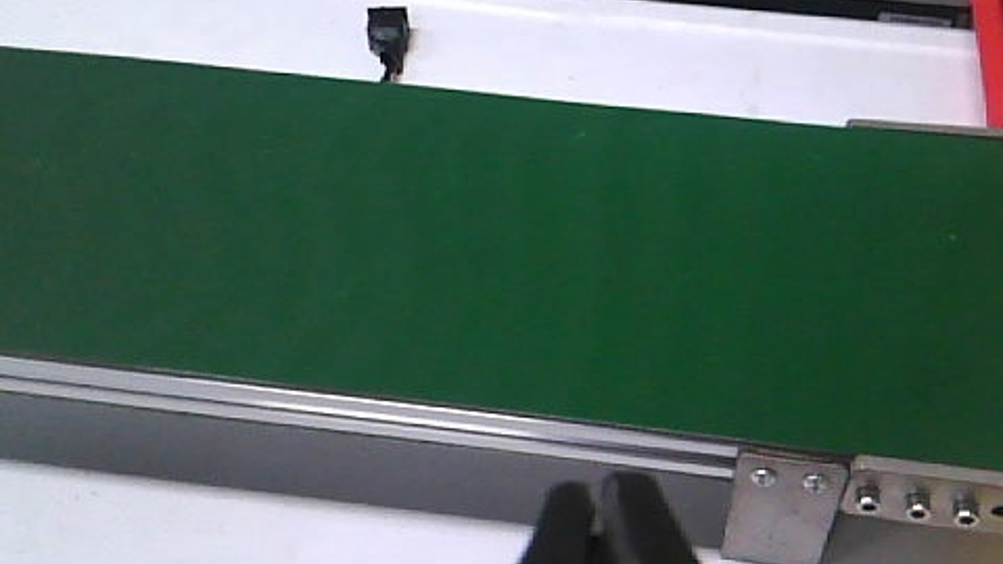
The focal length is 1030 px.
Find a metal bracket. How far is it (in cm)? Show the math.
Location: (784, 496)
Edges: (731, 500), (834, 516)
Span in the image = √((834 − 731)² + (516 − 500)²) = 104 px
Real span ≈ 3.3 cm
Depth = focal length × real span ÷ span in the image = 1030 × 3.3 ÷ 104 = 32.7 cm
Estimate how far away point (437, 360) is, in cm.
33.0
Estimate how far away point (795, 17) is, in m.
0.561
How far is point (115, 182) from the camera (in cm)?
38.4
